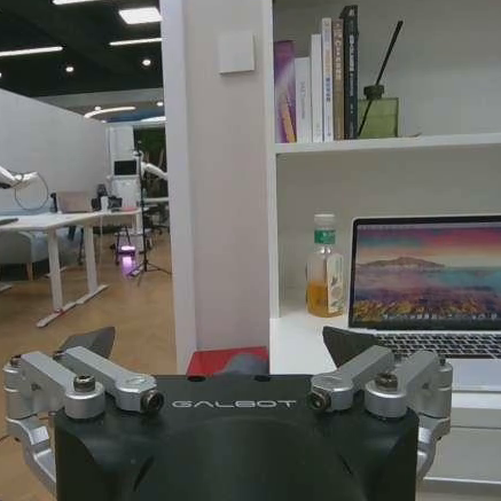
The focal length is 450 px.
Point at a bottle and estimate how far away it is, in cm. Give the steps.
Pixel: (326, 272)
Edges: (325, 214), (325, 316)
Apparent size = 316 - 214 = 102 px
Physical size ≈ 20.1 cm
Distance from the camera = focal length × physical size / apparent size = 450 × 20.1 / 102 = 88.7 cm
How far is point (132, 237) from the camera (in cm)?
580.4
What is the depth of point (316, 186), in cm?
108.8
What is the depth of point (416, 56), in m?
1.017
